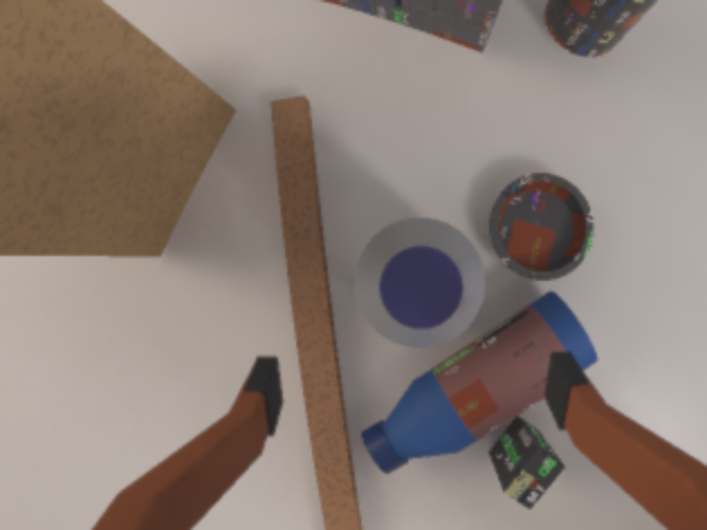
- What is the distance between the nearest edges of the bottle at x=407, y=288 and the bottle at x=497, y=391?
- 18 millimeters.
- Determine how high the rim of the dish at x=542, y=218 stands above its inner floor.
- 14 millimeters.
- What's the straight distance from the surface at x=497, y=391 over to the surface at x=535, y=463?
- 43 millimeters.
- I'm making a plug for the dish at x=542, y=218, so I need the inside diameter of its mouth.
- 53 millimeters.
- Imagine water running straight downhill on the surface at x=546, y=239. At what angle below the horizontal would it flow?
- 0°.
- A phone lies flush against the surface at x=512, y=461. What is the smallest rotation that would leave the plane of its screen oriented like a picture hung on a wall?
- 1°.
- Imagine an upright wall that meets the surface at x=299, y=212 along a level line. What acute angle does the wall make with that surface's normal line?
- 0°.
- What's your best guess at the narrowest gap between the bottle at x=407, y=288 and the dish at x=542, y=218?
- 18 millimeters.
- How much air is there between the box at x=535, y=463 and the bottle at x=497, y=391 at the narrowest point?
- 10 millimeters.
